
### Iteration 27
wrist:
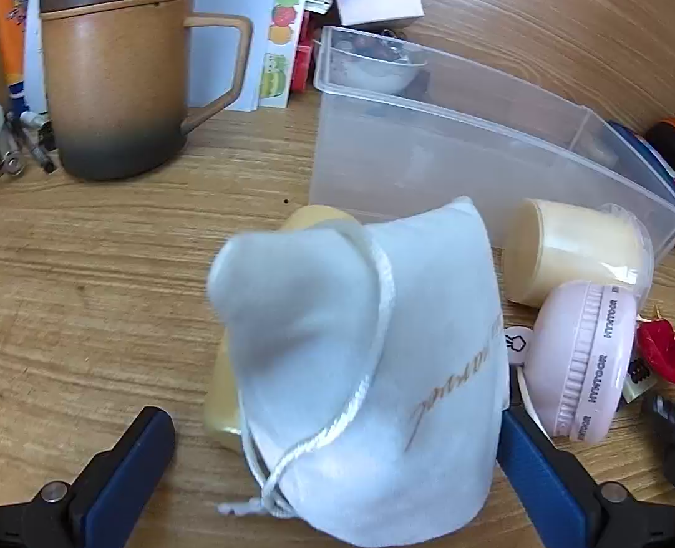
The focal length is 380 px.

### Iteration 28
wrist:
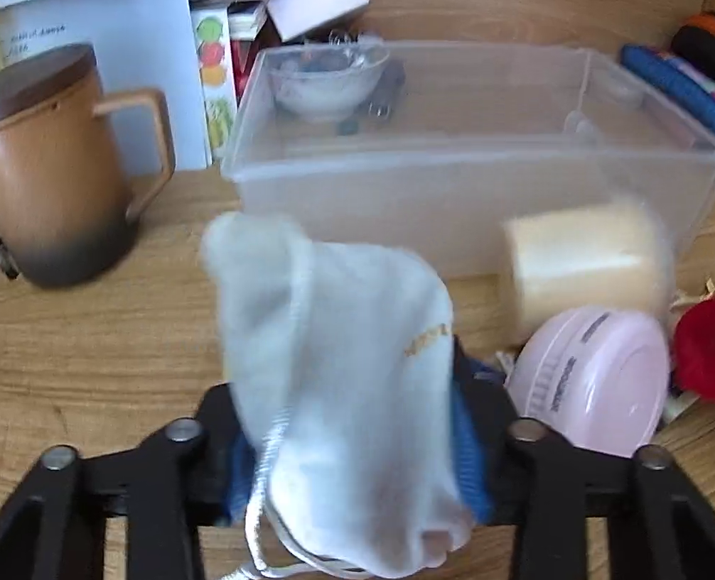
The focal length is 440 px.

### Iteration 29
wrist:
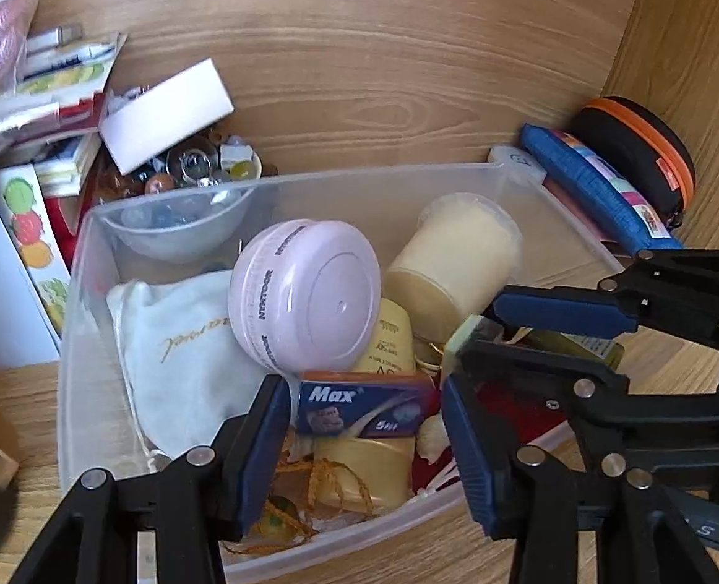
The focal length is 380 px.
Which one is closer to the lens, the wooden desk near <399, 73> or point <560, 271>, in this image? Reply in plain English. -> It looks like point <560, 271> is nearer.
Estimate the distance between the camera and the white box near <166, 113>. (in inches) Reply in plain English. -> 6in or so.
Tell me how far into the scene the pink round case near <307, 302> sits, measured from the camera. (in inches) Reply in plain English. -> Somewhere near 5in.
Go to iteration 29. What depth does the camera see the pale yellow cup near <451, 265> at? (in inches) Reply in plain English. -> The depth is 7in.
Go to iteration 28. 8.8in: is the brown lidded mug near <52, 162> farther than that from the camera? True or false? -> False.
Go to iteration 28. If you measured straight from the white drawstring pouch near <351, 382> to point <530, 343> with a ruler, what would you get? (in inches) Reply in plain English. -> Just about 3in.
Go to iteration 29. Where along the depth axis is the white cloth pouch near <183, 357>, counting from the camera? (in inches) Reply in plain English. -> 5in, roughly.
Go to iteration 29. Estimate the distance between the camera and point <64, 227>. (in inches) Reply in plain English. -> I'd estimate 6in.
